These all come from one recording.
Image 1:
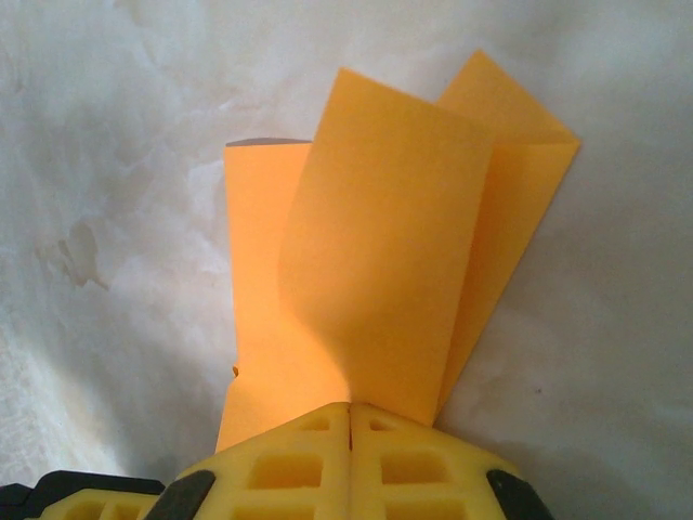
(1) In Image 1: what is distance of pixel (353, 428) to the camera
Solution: 3 inches
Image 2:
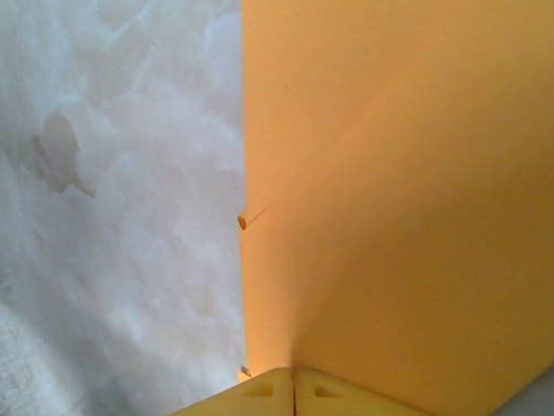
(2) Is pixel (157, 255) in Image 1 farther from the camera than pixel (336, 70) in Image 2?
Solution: Yes
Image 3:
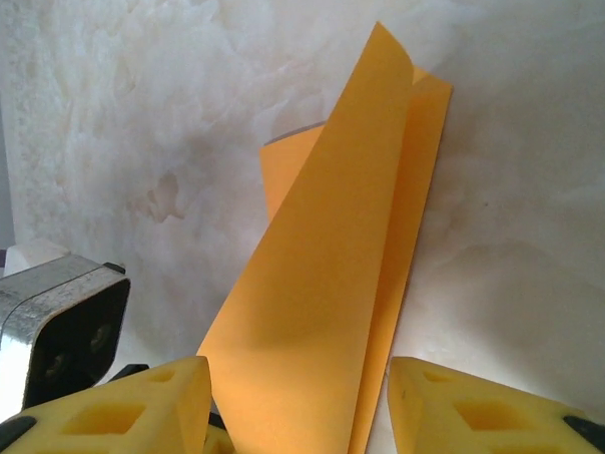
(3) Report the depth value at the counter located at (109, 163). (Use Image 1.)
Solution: 6 inches
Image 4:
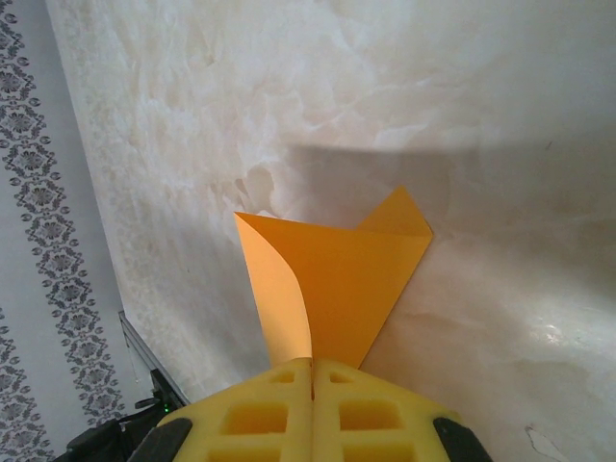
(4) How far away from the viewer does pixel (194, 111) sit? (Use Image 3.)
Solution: 8 inches
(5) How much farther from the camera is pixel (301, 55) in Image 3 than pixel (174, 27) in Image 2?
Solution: 2 inches
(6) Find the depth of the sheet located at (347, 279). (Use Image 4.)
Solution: 5 inches
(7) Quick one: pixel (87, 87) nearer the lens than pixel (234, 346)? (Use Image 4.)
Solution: No
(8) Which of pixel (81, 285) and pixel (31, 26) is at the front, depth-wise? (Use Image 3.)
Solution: Pixel (81, 285)
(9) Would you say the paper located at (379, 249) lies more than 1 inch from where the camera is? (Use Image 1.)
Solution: Yes
